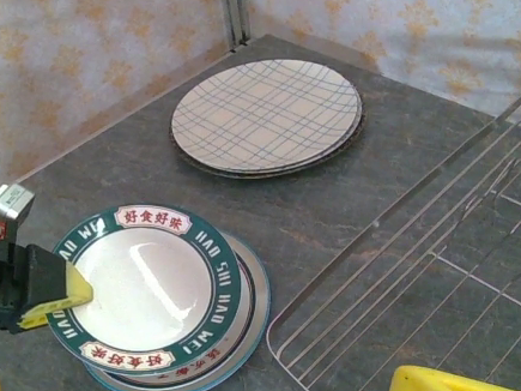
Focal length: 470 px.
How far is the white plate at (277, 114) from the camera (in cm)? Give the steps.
Actual span ≈ 25.4 cm
Edges: (175, 138), (357, 93)
Span in pixels = √((357 − 175)² + (138 − 93)²) = 187 px
Depth = focal length × actual span / span in pixels = 470 × 25.4 / 187 = 63.8 cm
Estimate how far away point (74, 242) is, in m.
0.45
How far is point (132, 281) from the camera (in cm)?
44.2
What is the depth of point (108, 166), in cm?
69.0
